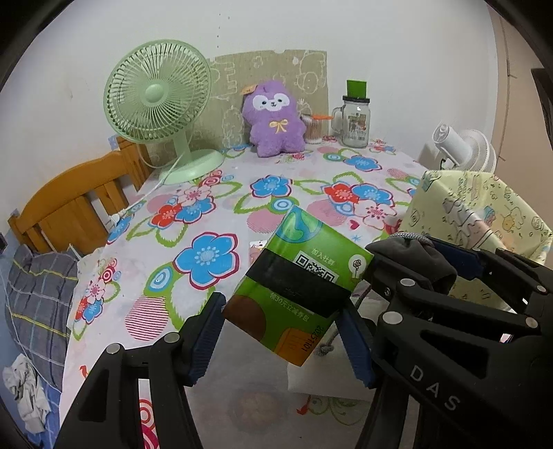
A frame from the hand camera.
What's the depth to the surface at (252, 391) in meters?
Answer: 0.139 m
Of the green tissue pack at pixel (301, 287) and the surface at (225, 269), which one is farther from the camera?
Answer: the surface at (225, 269)
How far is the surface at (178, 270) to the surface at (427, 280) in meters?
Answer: 0.248 m
